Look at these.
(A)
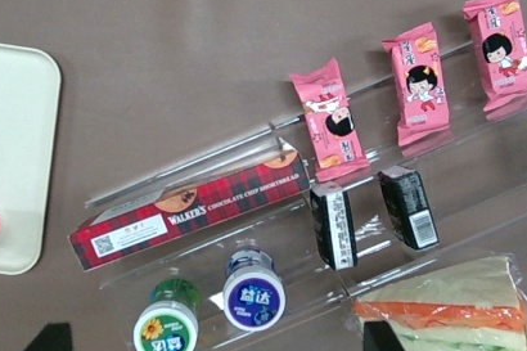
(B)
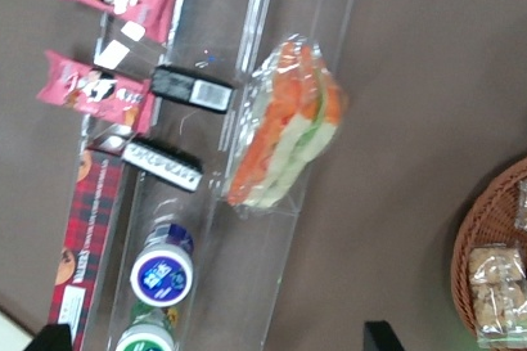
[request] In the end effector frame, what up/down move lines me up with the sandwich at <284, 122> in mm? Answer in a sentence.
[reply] The up/down move of the end effector in its own frame that lines it up with the sandwich at <284, 122> is 51 mm up.
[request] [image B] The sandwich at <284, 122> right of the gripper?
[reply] Yes.
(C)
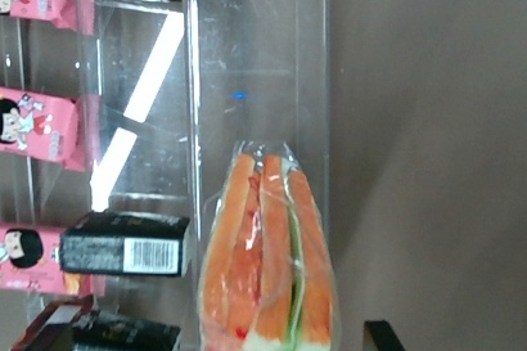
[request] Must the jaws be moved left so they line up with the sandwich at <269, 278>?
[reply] No.
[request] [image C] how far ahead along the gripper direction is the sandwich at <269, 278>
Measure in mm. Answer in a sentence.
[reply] The axial distance from the jaws to the sandwich at <269, 278> is 34 mm.
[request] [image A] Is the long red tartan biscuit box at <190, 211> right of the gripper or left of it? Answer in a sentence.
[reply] The side of the gripper that the long red tartan biscuit box at <190, 211> is on is the left.
